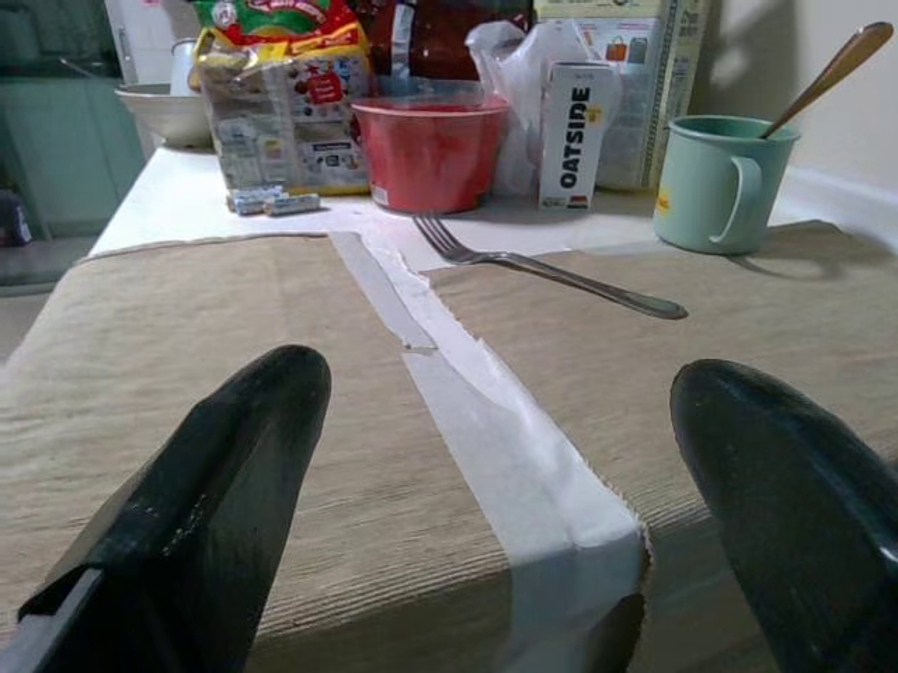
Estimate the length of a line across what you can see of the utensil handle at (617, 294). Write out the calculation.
Physical size ≈ 12.7 cm
Endpoints: (497, 257), (685, 316)
Apparent size = √((685 - 497)² + (316 - 257)²) = 197 px
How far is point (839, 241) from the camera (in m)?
0.42
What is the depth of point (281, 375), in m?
0.09
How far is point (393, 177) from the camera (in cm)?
47.1
